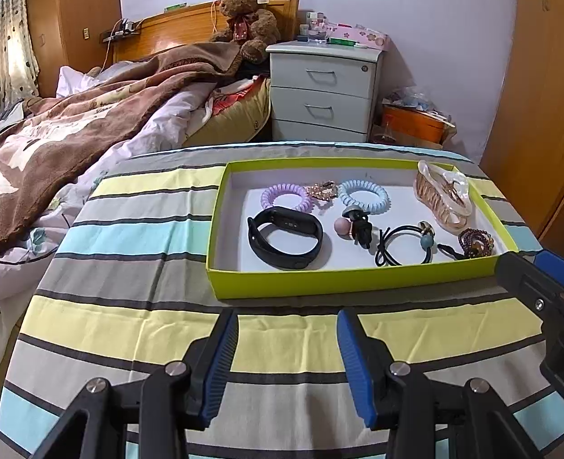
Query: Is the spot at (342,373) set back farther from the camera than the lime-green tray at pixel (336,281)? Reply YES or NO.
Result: NO
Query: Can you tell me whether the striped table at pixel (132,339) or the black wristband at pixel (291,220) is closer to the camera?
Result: the striped table
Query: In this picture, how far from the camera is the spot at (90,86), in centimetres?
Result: approx. 115 cm
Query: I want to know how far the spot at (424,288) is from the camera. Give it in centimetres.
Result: approx. 21 cm
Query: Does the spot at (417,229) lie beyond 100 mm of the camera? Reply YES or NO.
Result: YES
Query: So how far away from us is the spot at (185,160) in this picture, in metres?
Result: approx. 0.36 m
